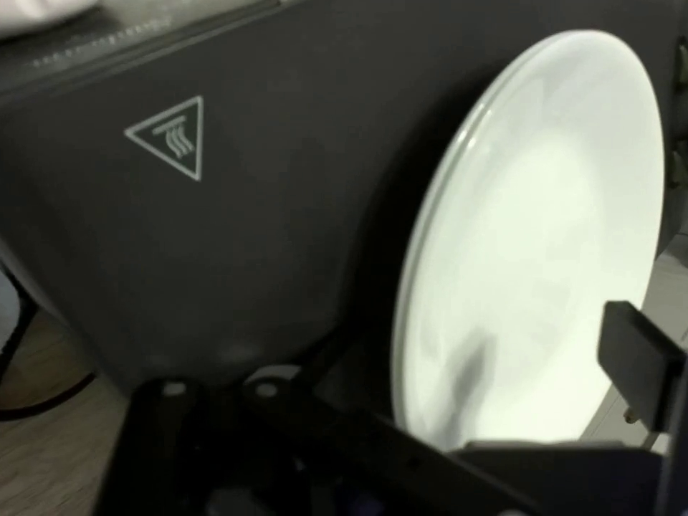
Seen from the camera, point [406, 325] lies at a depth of 13.2 cm.
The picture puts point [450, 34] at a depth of 14.7 cm.
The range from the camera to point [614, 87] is 18.2 cm.
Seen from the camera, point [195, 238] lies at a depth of 11.4 cm.
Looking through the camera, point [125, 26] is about 11.1 cm away.
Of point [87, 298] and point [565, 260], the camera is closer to point [87, 298].
